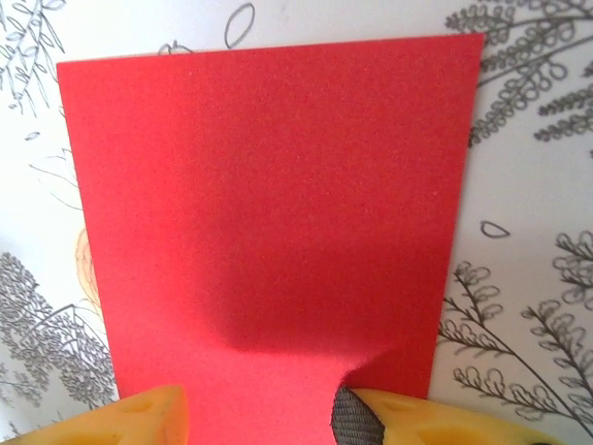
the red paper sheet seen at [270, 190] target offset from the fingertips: Left 0 cm, up 5 cm, forward 1 cm
